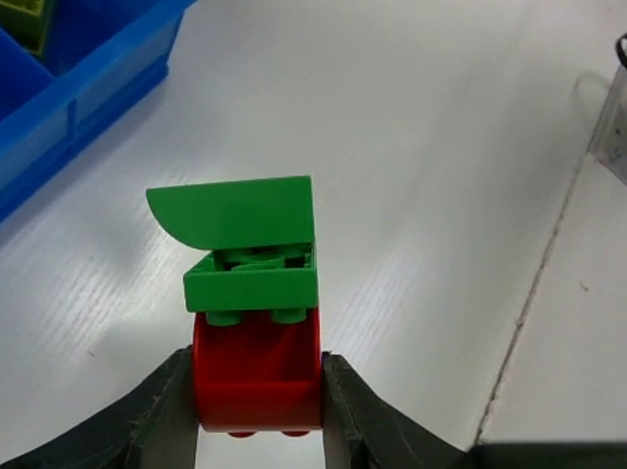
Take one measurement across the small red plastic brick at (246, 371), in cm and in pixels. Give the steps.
Real span ~ 3.2 cm
Edge pixels: (193, 371), (320, 371)
Span in the image = 320 - 193 = 127 px
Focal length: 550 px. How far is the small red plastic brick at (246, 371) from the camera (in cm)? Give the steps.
Distance from the camera = focal length * real span / span in the image = 550 * 3.2 / 127 = 13.9 cm
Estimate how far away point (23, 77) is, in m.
0.27
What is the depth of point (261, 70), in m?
0.38
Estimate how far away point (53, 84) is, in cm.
23.4
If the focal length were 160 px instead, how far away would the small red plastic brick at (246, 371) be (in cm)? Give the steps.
Distance from the camera = focal length * real span / span in the image = 160 * 3.2 / 127 = 4.0 cm
